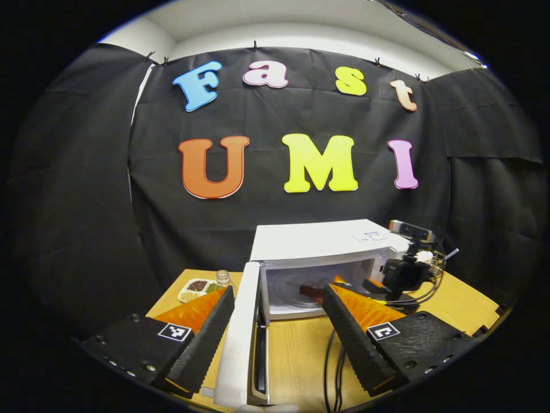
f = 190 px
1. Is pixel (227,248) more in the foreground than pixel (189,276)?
Nope
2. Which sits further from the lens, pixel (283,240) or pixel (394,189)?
Pixel (394,189)
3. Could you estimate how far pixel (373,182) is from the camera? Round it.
~75 centimetres
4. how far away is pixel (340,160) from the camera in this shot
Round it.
~74 centimetres
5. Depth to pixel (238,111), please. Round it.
~68 centimetres
